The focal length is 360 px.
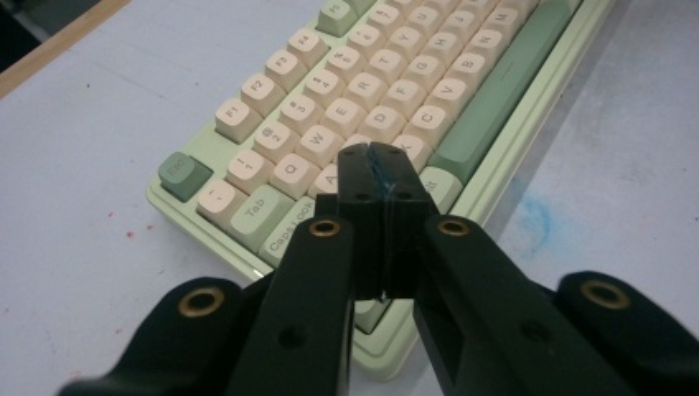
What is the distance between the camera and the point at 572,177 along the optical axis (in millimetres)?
162

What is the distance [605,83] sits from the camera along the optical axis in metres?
0.18

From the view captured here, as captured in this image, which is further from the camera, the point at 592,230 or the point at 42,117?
the point at 42,117

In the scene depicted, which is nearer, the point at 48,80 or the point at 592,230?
the point at 592,230

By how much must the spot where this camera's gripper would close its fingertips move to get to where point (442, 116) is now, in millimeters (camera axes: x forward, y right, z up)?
(49, 36, 31)

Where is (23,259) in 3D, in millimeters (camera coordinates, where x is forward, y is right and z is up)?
(205, -188, -35)

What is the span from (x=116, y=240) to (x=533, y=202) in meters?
0.22

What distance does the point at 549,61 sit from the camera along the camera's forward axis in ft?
0.56

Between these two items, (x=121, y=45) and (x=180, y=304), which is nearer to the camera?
(x=180, y=304)

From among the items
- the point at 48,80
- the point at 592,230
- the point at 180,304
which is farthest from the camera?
the point at 48,80

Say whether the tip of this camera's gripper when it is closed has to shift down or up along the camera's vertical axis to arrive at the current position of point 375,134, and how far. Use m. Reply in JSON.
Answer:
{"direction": "up", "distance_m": 0.024}

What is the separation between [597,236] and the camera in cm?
14.7

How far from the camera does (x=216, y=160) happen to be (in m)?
0.17

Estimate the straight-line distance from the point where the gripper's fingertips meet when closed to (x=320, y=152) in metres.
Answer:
0.06

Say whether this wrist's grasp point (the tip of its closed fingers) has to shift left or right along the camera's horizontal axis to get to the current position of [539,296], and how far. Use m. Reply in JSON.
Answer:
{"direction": "right", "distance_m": 0.026}

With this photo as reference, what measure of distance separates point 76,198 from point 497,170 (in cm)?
24.4

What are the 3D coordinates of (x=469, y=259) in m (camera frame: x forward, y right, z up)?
(0.068, 0.023, -0.012)

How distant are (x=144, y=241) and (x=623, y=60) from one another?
0.28 m

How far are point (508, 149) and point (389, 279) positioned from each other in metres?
0.10

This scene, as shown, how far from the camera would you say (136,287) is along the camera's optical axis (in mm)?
180

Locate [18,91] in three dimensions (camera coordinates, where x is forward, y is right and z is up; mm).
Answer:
(304, -283, 92)

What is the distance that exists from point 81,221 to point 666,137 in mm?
311

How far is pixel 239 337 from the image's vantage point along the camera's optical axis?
0.196ft

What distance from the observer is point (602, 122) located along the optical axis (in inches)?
6.79

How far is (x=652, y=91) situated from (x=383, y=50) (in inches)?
5.29

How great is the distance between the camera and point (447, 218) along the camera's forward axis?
0.267 feet

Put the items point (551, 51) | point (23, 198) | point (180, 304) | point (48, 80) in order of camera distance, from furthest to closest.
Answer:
1. point (48, 80)
2. point (23, 198)
3. point (551, 51)
4. point (180, 304)
